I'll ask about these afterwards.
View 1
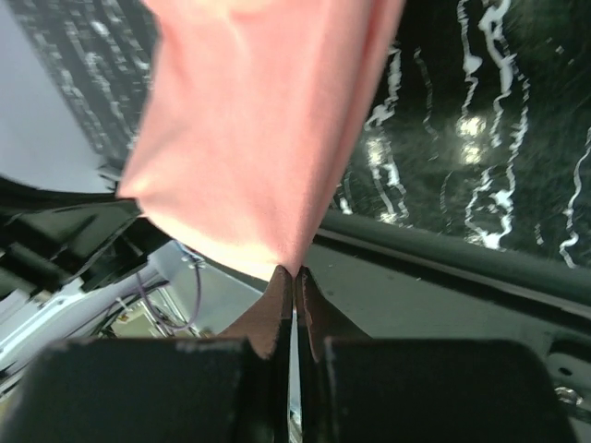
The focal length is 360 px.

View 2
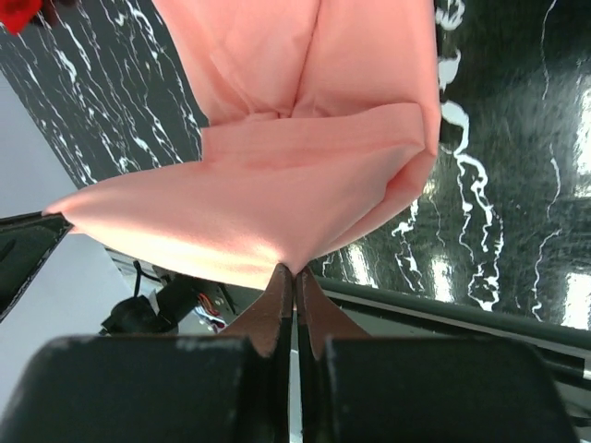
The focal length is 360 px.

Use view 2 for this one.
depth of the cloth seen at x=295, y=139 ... 10.2 in.
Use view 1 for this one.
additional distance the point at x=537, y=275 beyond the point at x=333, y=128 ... 1.3 in.
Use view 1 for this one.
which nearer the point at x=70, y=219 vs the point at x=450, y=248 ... The point at x=450, y=248.
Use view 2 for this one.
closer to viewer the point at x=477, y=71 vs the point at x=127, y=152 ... The point at x=477, y=71.
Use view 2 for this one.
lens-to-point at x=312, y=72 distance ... 10.2 in.
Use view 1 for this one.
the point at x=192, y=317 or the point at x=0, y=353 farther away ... The point at x=192, y=317.
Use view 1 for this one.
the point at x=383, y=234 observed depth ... 10.4 in.
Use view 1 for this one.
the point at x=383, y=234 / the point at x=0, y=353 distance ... 21.0 in.
